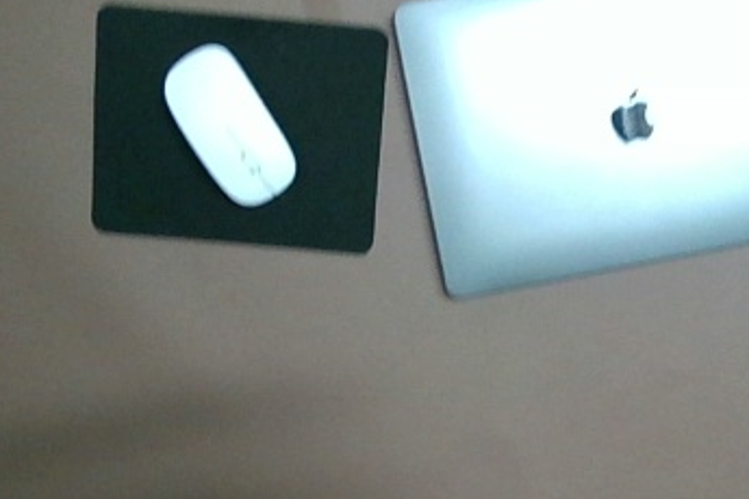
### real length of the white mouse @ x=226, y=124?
roughly 11.2 cm

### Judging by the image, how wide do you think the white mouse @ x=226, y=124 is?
roughly 5.9 cm

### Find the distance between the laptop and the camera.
roughly 60.1 cm

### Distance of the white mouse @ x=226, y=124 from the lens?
roughly 58.4 cm

